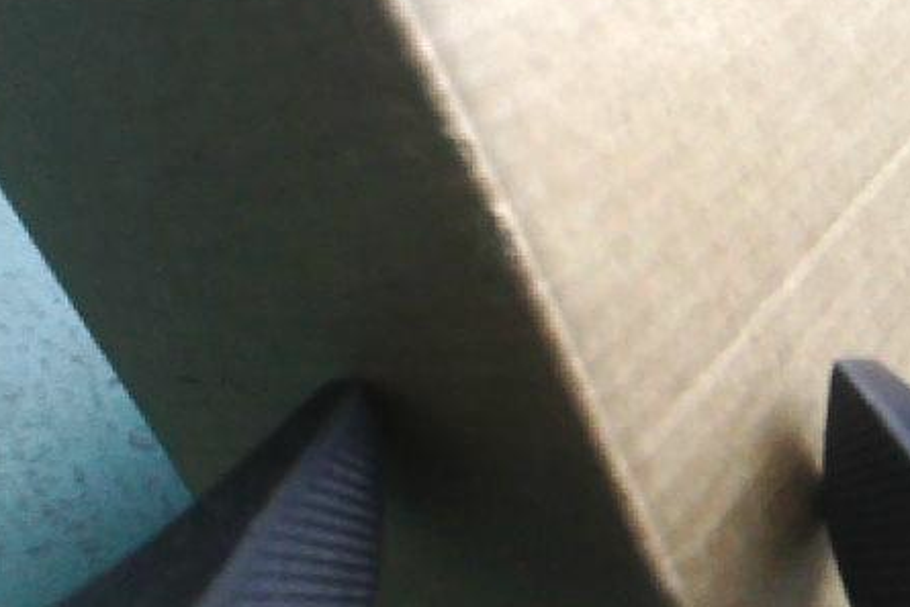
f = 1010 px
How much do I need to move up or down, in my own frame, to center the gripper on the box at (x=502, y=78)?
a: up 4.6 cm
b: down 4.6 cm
a
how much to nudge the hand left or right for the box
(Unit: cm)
Left 1.0 cm
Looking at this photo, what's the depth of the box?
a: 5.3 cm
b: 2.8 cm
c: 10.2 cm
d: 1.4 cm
c
